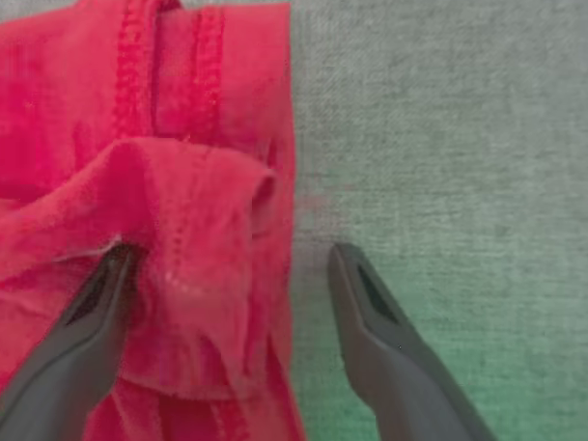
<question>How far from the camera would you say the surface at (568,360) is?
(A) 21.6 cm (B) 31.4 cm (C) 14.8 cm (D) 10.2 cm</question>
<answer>(D) 10.2 cm</answer>
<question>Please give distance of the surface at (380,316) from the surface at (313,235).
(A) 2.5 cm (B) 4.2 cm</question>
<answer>(A) 2.5 cm</answer>
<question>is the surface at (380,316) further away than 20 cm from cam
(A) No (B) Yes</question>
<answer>(A) No</answer>
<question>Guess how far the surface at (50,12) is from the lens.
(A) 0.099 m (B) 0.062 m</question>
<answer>(A) 0.099 m</answer>
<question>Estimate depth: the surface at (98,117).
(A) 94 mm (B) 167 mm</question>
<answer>(A) 94 mm</answer>
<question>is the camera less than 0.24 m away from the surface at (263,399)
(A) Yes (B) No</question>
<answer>(A) Yes</answer>
